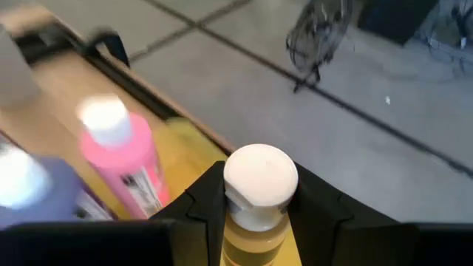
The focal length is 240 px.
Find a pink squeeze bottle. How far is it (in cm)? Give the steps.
Location: (117, 144)
Opposite edges: (99, 173), (151, 131)
Span in pixels = √((151 - 99)² + (173 - 131)²) = 67 px
True span ≈ 4.6 cm
Depth = focal length × true span / span in pixels = 240 × 4.6 / 67 = 16.5 cm
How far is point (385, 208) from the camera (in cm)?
120.3
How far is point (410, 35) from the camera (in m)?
2.025
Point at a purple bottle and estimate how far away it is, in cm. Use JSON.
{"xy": [46, 195], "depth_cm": 14.2}
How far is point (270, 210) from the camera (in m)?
0.081
